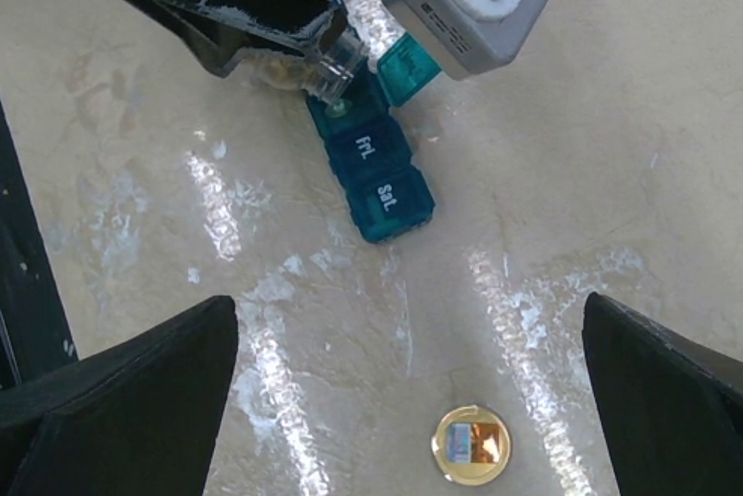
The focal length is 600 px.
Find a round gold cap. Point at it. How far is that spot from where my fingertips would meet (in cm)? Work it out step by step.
Where the fingertips would meet: pixel (408, 308), depth ≈ 14.9 cm
Round gold cap: pixel (470, 442), depth ≈ 28.2 cm
Forward = object depth - fingertip depth = 28.2 - 14.9 = 13.3 cm
Right of the fingertips ≈ 2.8 cm
Down from the fingertips ≈ 8.0 cm
Total distance = √(forward² + right² + down²) = √(13.3² + 2.8² + 8.0²) = 15.8 cm
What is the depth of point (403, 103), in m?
0.300
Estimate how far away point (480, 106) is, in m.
0.327
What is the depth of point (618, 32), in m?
0.333
